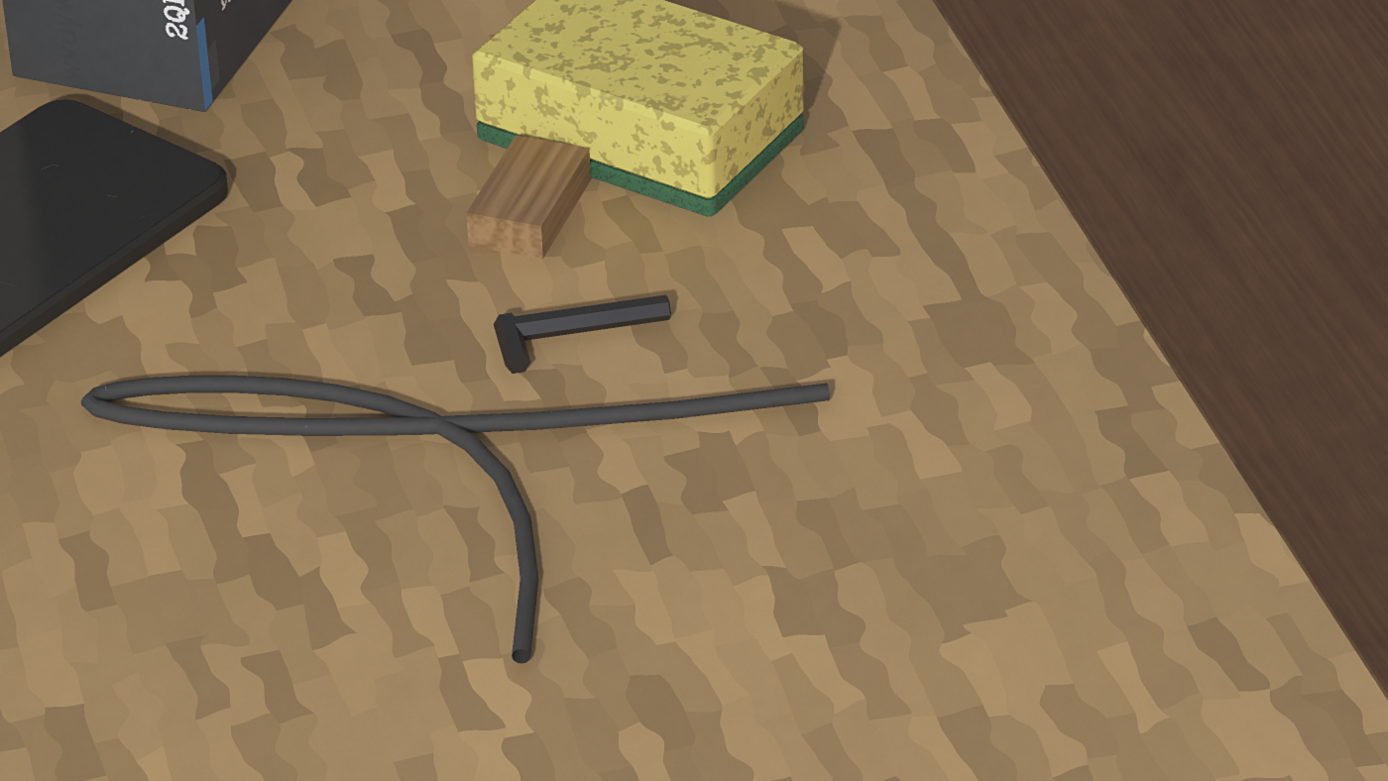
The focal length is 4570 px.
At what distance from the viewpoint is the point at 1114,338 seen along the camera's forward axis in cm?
132.0

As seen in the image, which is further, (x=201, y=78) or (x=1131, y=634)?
(x=201, y=78)

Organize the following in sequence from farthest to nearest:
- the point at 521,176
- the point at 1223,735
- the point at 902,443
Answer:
the point at 521,176 → the point at 902,443 → the point at 1223,735

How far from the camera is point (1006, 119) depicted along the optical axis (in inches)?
55.53

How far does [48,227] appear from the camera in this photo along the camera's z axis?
136.2cm

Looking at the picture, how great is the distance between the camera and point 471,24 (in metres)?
1.460

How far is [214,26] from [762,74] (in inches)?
6.90

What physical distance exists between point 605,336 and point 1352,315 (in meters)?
1.457

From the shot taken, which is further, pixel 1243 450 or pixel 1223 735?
pixel 1243 450

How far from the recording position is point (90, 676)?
1.213 m

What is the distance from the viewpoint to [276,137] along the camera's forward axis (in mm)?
1412

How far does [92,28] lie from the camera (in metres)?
1.418

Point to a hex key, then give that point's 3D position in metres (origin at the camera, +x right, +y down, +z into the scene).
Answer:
(572,323), at (-0.035, -0.019, 1.324)

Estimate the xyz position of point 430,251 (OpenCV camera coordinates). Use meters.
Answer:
(-0.078, -0.042, 1.362)

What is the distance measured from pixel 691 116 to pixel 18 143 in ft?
0.688

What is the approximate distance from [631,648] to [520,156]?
0.217 meters

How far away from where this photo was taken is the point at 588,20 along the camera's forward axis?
4.597 ft

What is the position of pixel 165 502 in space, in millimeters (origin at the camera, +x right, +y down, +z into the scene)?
(-147, 31, 1271)
